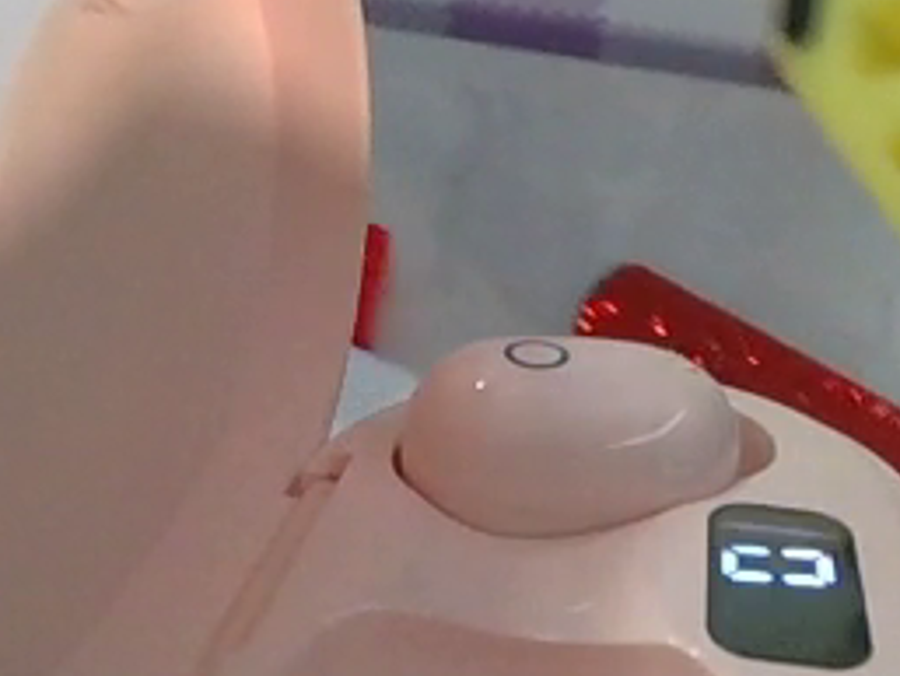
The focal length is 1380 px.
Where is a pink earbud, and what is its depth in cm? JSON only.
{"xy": [534, 436], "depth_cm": 8.0}
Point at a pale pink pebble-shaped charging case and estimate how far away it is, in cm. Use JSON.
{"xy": [64, 548], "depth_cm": 6.0}
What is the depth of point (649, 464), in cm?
8.1
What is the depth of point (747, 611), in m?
0.071
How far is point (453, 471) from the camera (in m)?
0.081
